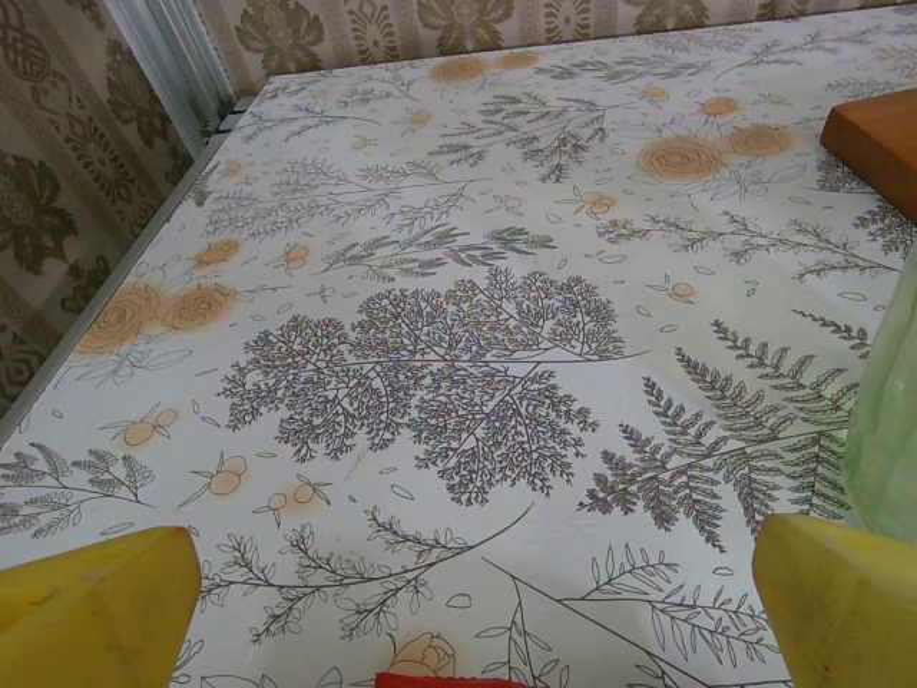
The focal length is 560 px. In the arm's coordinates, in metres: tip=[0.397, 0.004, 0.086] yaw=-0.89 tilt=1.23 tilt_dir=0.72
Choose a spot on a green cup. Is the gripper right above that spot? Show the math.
Green cup: at (889, 416)
Spot straight below the gripper: (510, 663)
Error right in the picture ≈ 0.098 m
Error up in the picture ≈ 0.039 m
Picture right, in the arm's axes = (cos(yaw), sin(yaw)) = (cos(-0.89), sin(-0.89)) = (0.629, -0.777)
Picture up, in the arm's axes = (-sin(yaw), cos(yaw)) = (0.777, 0.629)
Move = error right × picture right + error up × picture up = 0.098 × (0.629, -0.777) + 0.039 × (0.777, 0.629) = (0.092, -0.052) m
Goal = tip + move = (0.397, 0.004) + (0.092, -0.052) = (0.489, -0.048) m
Length of the move = √(0.092² + (-0.052)²) = 0.106 m
Lined up (within 0.02 m)? 0.106 ≥ 0.02, so no
